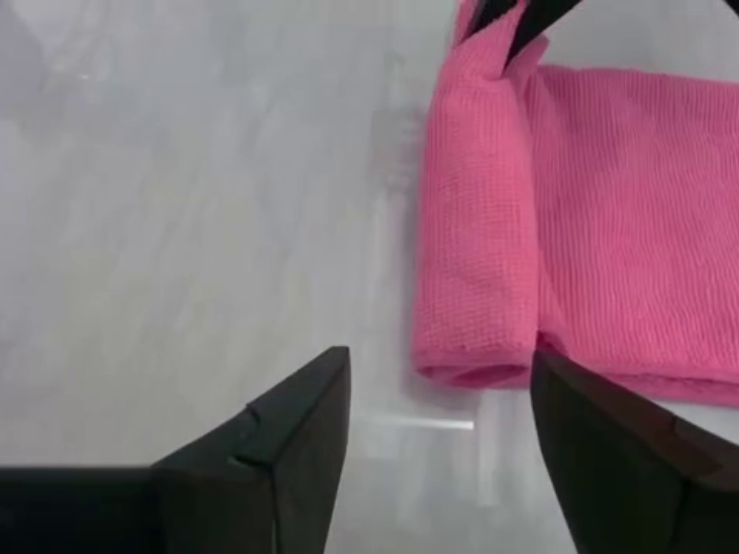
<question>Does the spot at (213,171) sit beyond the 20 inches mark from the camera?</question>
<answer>nope</answer>
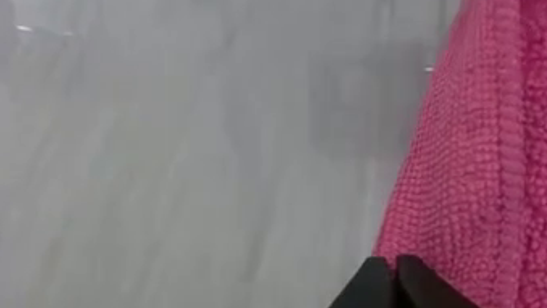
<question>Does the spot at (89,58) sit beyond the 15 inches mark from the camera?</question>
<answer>nope</answer>
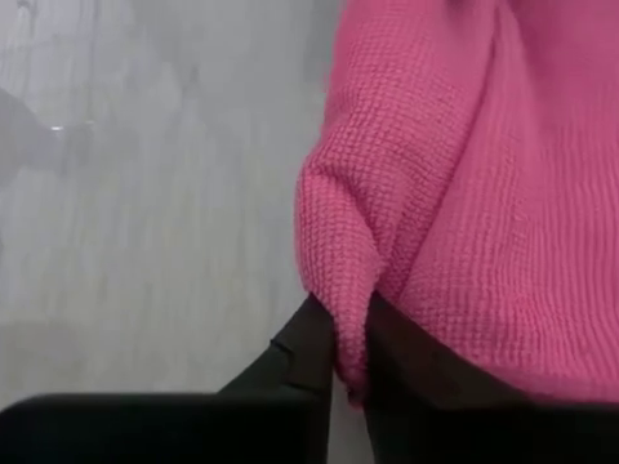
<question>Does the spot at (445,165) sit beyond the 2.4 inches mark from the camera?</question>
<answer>yep</answer>
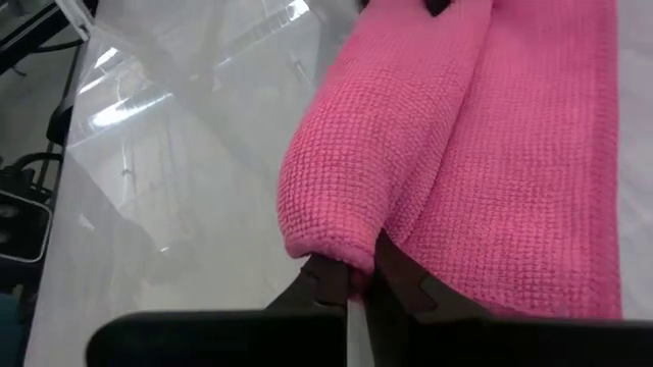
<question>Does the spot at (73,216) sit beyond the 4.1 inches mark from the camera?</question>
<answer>yep</answer>
